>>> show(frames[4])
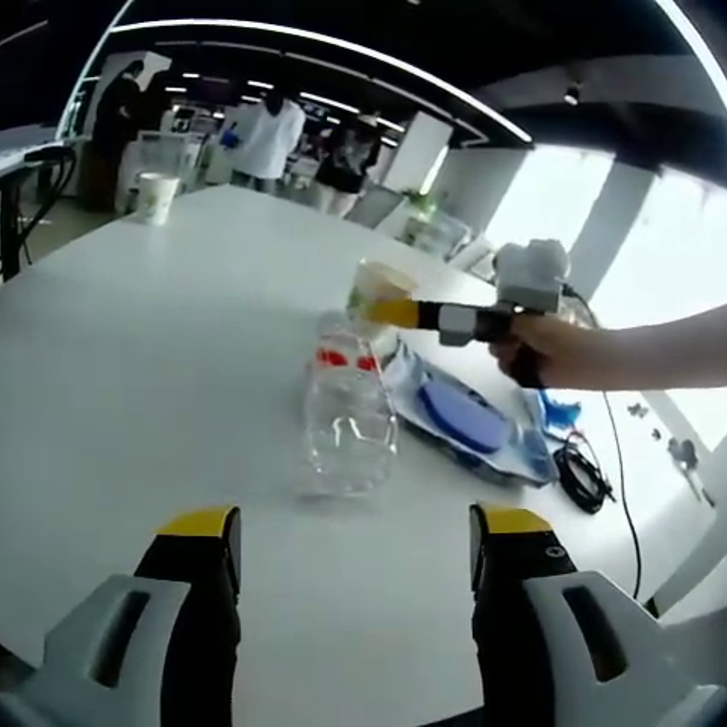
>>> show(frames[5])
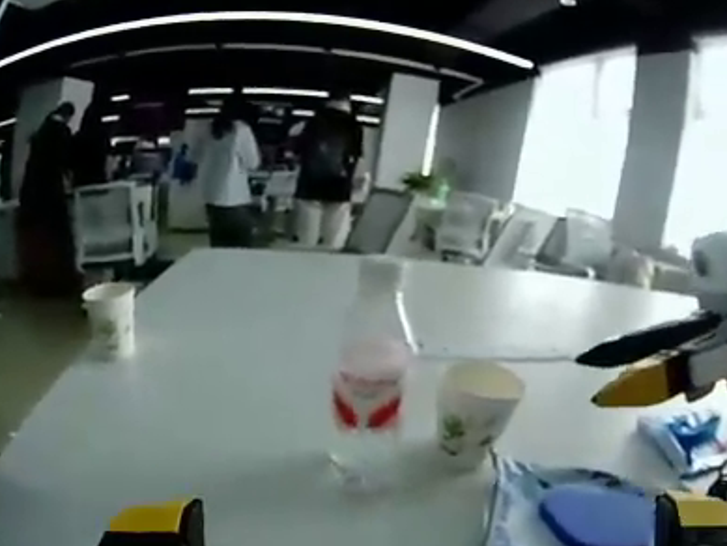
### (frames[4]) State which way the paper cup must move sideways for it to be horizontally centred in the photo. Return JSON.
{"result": "right"}

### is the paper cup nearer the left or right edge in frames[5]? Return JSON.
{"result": "right"}

